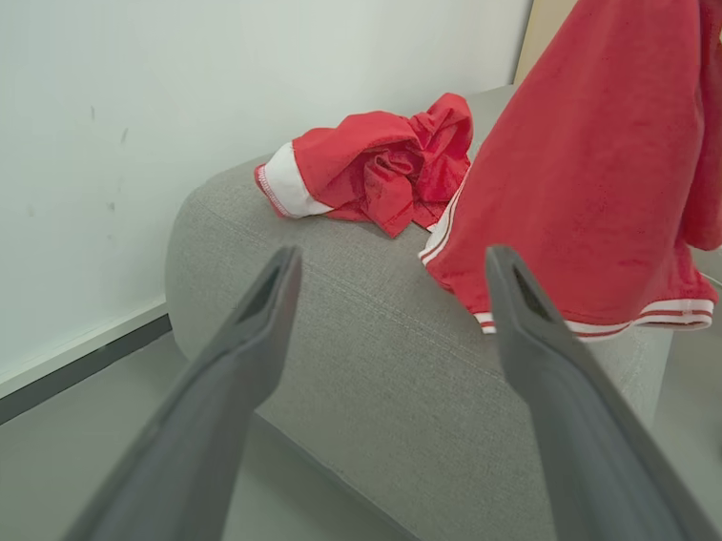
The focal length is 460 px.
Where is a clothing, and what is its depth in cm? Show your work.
Pixel: (374, 169)
Edges: (356, 115), (381, 228)
Apparent span = sqrt((381 - 356)^2 + (228 - 115)^2) = 116 px
Actual span: about 11.6 cm
Depth = focal length * actual span / apparent span = 460 * 11.6 / 116 = 46.0 cm
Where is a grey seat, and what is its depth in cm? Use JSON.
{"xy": [395, 405], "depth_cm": 41.5}
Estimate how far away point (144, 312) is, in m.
0.71
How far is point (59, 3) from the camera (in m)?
0.47
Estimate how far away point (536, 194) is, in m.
0.29
